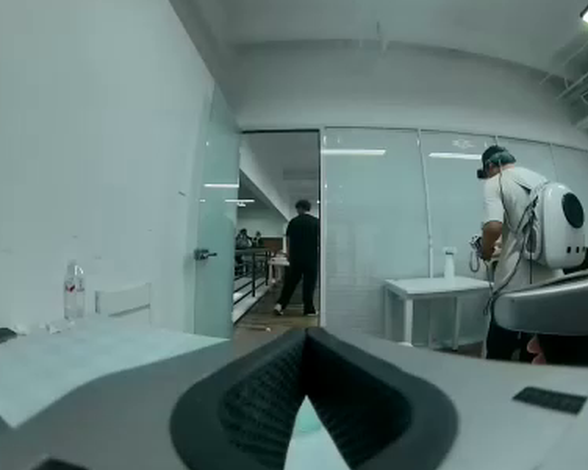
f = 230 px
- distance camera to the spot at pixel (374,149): 7 feet.
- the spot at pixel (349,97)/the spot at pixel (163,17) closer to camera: The spot at pixel (163,17).
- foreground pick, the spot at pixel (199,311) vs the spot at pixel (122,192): The spot at pixel (122,192).
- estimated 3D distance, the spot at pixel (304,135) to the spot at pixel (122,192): 7 feet.
